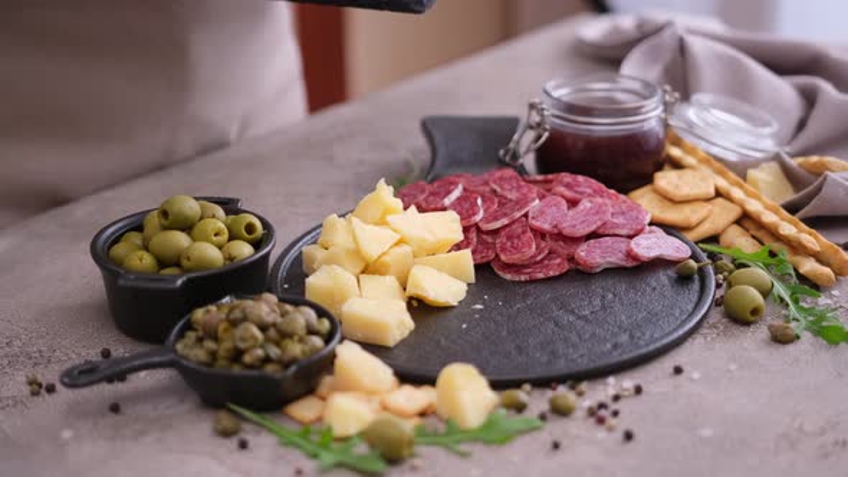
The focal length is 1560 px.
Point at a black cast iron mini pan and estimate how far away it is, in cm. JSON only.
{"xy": [220, 378], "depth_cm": 80.1}
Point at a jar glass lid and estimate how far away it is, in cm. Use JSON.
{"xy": [726, 125], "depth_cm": 110.0}
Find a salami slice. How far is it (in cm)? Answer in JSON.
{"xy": [531, 269], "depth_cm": 94.9}
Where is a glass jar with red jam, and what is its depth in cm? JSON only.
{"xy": [604, 130], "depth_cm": 105.0}
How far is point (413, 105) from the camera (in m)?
1.285
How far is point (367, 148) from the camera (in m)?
1.186
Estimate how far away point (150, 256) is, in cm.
87.7
